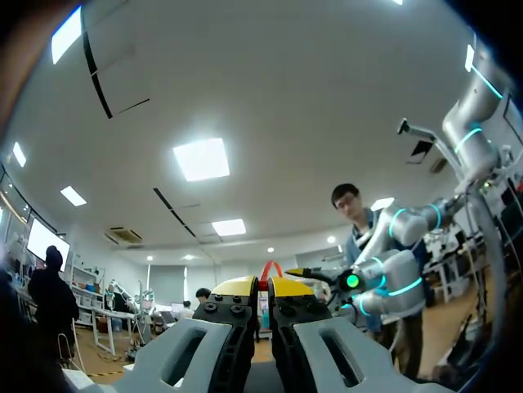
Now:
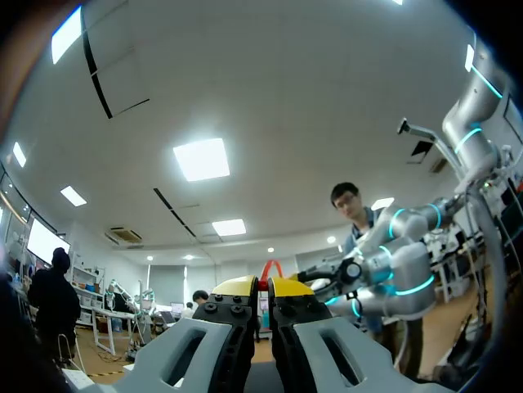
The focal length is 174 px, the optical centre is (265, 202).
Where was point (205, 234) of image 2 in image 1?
[205, 234]
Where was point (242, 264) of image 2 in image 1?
[242, 264]
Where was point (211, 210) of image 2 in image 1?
[211, 210]
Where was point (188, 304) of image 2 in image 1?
[186, 304]
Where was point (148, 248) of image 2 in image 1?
[148, 248]
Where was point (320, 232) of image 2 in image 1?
[321, 233]
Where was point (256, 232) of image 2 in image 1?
[256, 232]
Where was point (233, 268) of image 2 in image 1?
[233, 269]
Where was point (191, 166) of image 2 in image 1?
[191, 166]
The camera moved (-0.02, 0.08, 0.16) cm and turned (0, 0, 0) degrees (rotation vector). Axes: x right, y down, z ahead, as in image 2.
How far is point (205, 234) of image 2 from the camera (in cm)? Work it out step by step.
In image 1: (205, 234)
Lens distortion: small
With the camera's turn undone = (205, 234) rotated by (0, 0, 0) degrees = (205, 234)
Parallax in x = 205 - 205 = 0 px, too small to triangulate
Estimated depth ≈ 356.0 cm
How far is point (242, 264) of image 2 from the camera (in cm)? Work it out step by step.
In image 1: (242, 264)
Lens distortion: small
With the camera's turn undone = (242, 264) rotated by (0, 0, 0) degrees = (242, 264)
Parallax in x = 242 - 242 = 0 px, too small to triangulate
Estimated depth ≈ 503.2 cm
